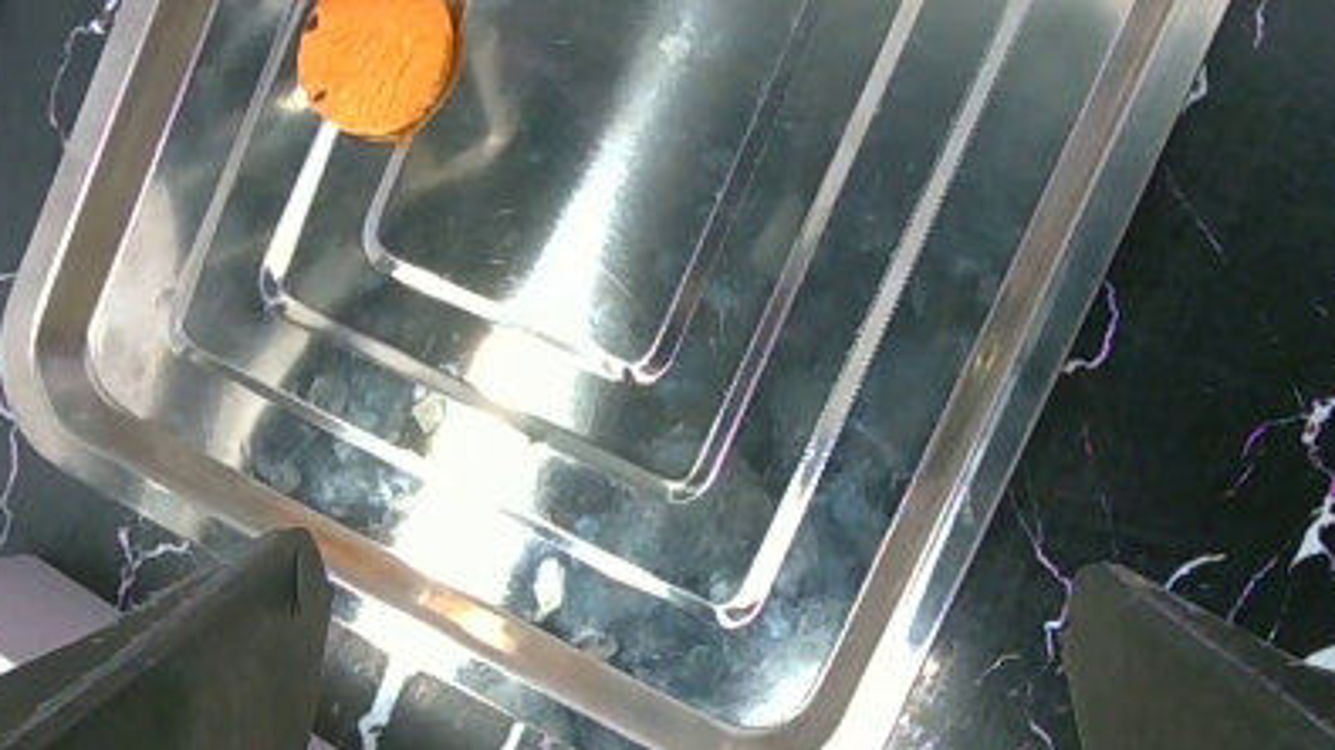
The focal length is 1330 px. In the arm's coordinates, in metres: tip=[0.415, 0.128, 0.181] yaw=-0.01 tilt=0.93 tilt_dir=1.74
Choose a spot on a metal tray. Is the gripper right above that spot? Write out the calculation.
Metal tray: at (640, 380)
Where the gripper would land: (856, 530)
Error right in the picture ≈ -0.052 m
Error up in the picture ≈ 0.036 m
Picture right, in the arm's axes = (cos(yaw), sin(yaw)) = (cos(-0.01), sin(-0.01)) = (1.000, -0.010)
Picture up, in the arm's axes = (-sin(yaw), cos(yaw)) = (0.010, 1.000)
Move = error right × picture right + error up × picture up = -0.052 × (1.000, -0.010) + 0.036 × (0.010, 1.000) = (-0.052, 0.037) m
Goal = tip + move = (0.415, 0.128) + (-0.052, 0.037) = (0.363, 0.165) m
Length of the move = √((-0.052)² + 0.037²) = 0.064 m
Lined up (within 0.02 m)? 0.064 ≥ 0.02, so no
